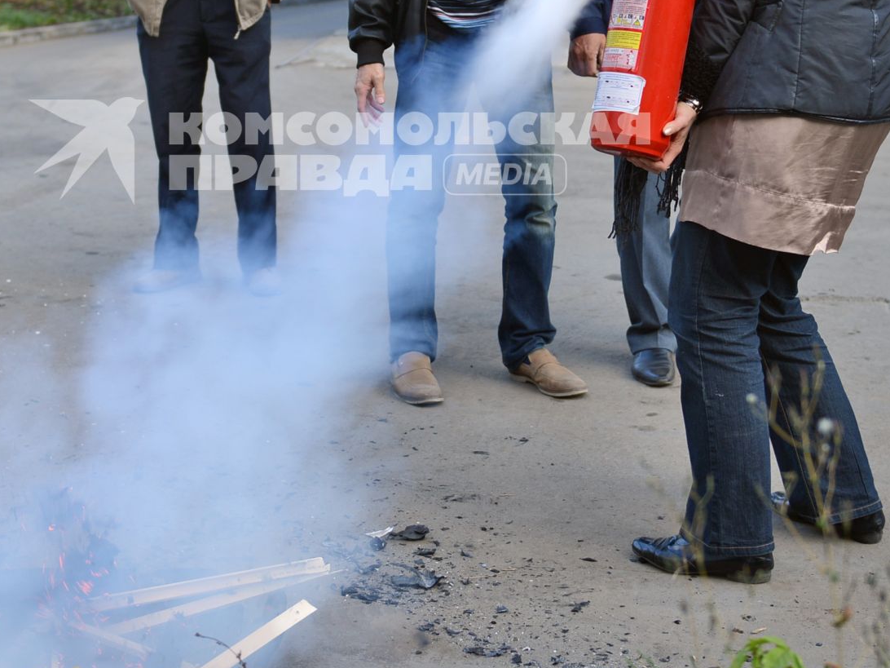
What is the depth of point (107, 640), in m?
2.50
